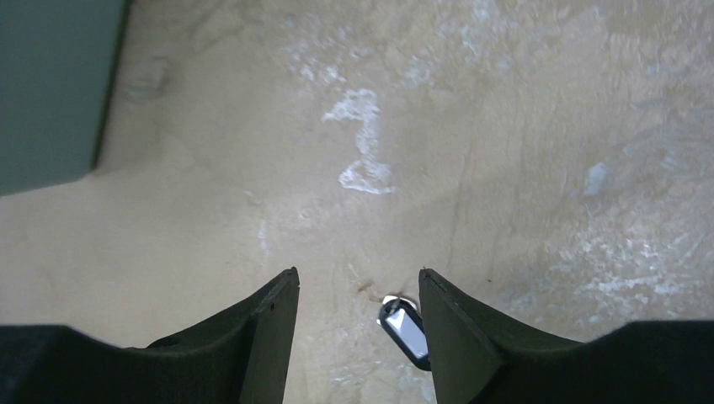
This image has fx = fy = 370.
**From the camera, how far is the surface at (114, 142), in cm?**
26.0 cm

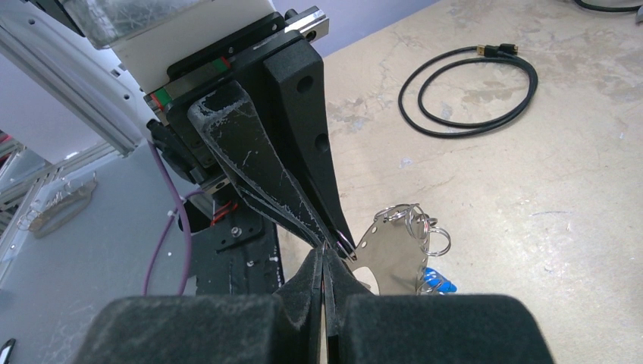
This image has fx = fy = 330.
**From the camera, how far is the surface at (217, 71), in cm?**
12.0 cm

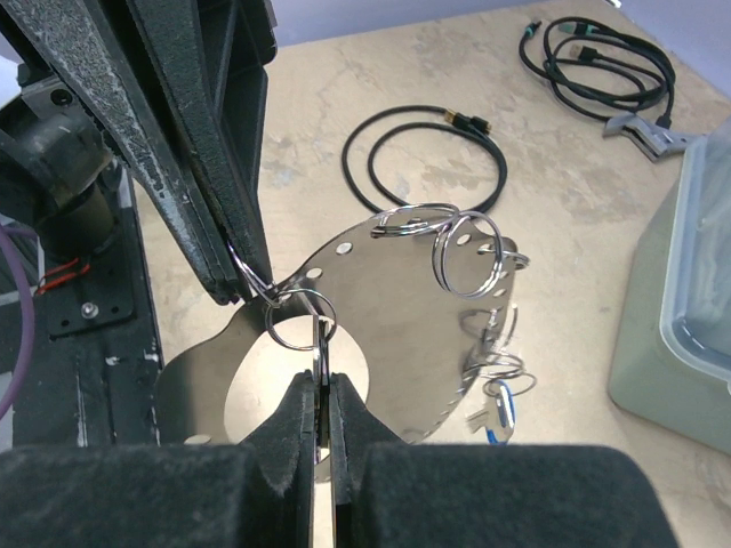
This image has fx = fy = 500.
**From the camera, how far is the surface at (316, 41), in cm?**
65.2 cm

